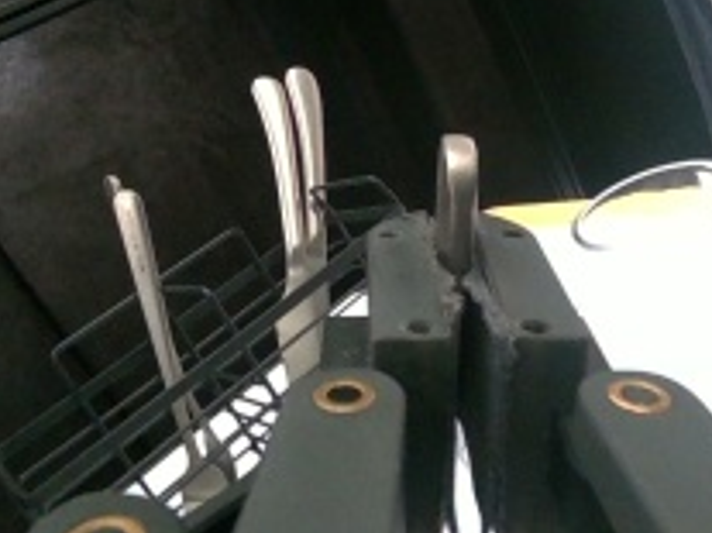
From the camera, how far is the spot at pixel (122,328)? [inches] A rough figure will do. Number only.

49

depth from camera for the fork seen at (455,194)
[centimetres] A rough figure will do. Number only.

10

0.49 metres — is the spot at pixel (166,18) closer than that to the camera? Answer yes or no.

No.

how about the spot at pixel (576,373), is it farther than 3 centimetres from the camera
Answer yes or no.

Yes.

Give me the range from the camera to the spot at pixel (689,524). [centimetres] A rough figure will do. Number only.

5

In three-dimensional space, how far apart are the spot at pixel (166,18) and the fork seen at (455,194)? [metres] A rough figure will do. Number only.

1.23

